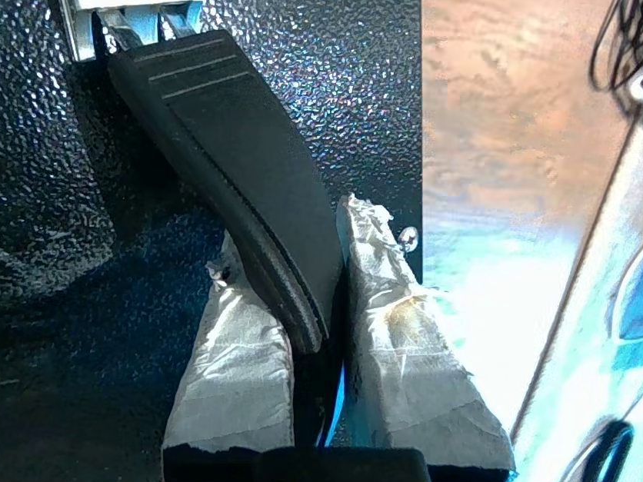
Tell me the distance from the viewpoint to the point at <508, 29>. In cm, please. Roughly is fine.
Approx. 52 cm
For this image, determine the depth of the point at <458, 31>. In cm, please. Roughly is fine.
Approx. 48 cm
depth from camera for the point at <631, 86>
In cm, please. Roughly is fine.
Approx. 68 cm
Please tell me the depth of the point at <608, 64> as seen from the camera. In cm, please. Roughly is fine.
Approx. 64 cm
